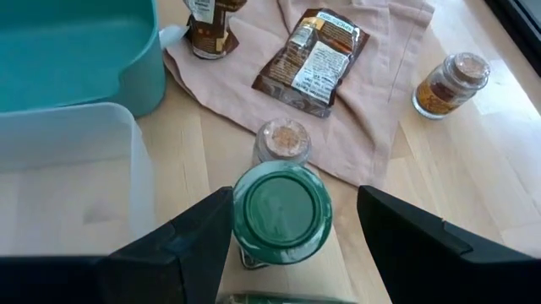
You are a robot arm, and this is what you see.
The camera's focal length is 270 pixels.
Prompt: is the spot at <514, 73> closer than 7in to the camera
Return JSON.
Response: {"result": false}

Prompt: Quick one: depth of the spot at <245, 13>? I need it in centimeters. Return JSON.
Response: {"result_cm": 30.3}

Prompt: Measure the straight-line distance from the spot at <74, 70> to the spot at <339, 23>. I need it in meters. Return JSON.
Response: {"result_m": 0.265}

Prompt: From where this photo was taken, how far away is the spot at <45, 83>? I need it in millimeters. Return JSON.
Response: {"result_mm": 244}

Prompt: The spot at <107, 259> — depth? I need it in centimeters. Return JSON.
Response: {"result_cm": 3.7}

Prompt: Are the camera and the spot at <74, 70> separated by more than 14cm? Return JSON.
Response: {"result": true}

